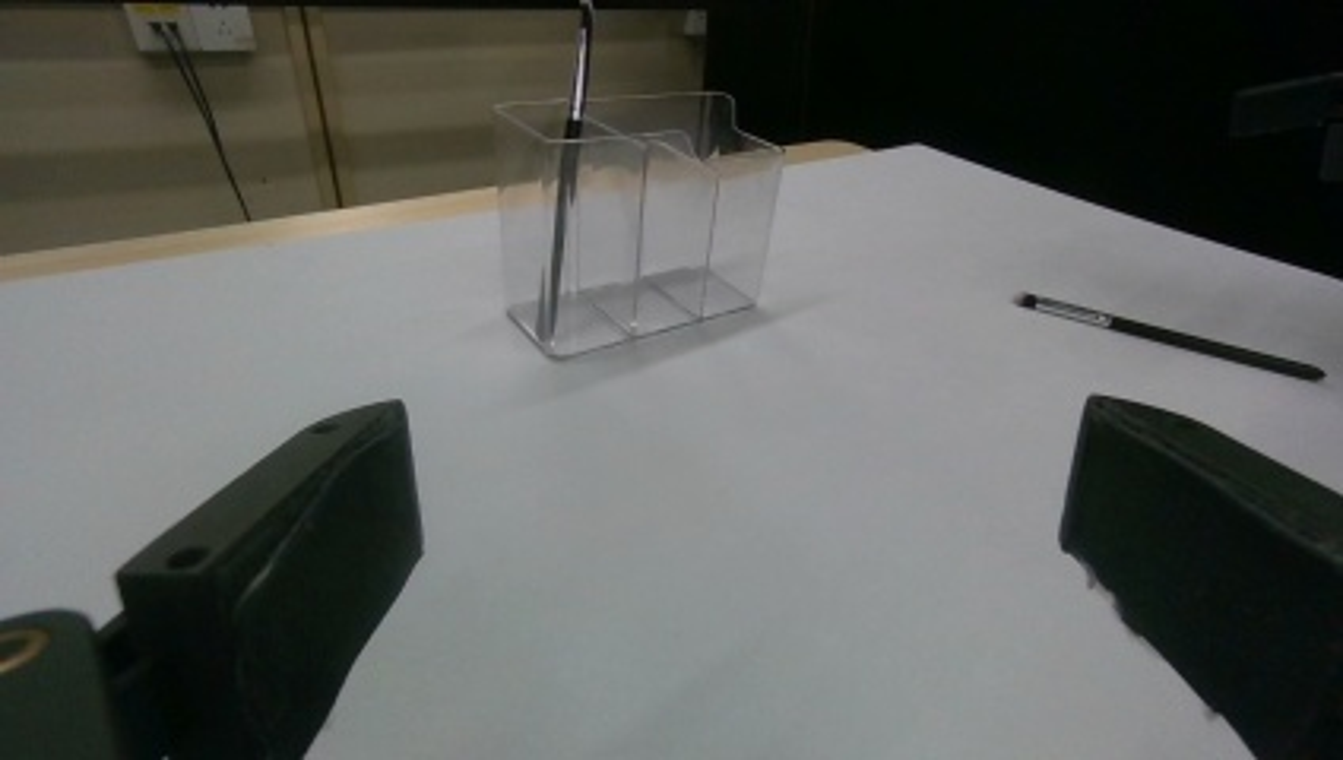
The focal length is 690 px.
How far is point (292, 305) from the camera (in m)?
0.339
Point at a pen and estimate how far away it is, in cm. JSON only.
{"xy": [1084, 315], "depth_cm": 39.8}
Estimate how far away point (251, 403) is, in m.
0.273
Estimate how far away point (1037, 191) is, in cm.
59.8
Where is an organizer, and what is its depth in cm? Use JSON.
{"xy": [635, 245], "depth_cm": 30.5}
